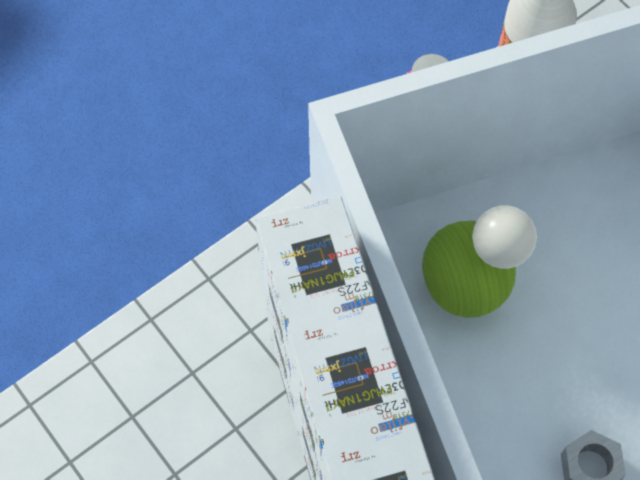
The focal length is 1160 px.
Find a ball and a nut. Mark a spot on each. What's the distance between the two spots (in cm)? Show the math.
Ball: at (504, 237), depth ≈ 77.8 cm
Nut: at (599, 447), depth ≈ 81.4 cm
Difference across the image ≈ 16.4 cm
Depth difference = 81.4 − 77.8 = 3.6 cm
Distance = √(difference across the image² + depth difference²) = √(16.4² + 3.6²) = 16.8 cm
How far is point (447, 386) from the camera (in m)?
0.848
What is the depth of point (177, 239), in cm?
185.1
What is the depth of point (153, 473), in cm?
82.6
